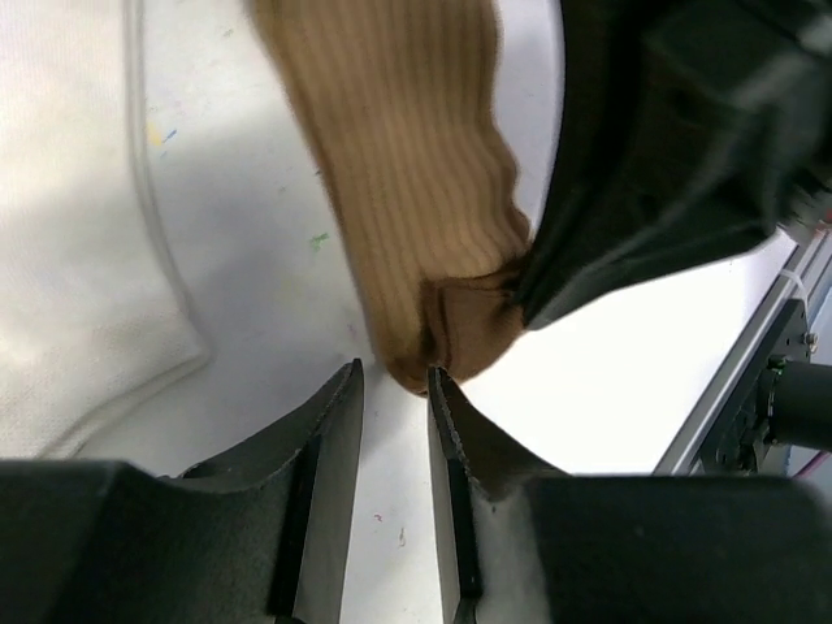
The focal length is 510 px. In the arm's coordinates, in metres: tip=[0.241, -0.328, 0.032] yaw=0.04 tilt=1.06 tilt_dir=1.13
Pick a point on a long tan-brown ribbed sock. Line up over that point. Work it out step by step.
Long tan-brown ribbed sock: at (388, 78)
Where the gripper would land: (360, 370)
Error right in the image ≈ 0.005 m
Error up in the image ≈ 0.094 m
Image right, in the arm's axes = (cos(yaw), sin(yaw)) = (cos(0.04), sin(0.04)) = (0.999, 0.040)
Image up, in the arm's axes = (-sin(yaw), cos(yaw)) = (-0.040, 0.999)
Move = error right × image right + error up × image up = 0.005 × (0.999, 0.040) + 0.094 × (-0.040, 0.999) = (0.001, 0.094) m
Goal = tip + move = (0.241, -0.328) + (0.001, 0.094) = (0.242, -0.234) m
Length of the move = √(0.001² + 0.094²) = 0.094 m
Lined up to begin with (within 0.02 m)? 0.094 ≥ 0.02, so no
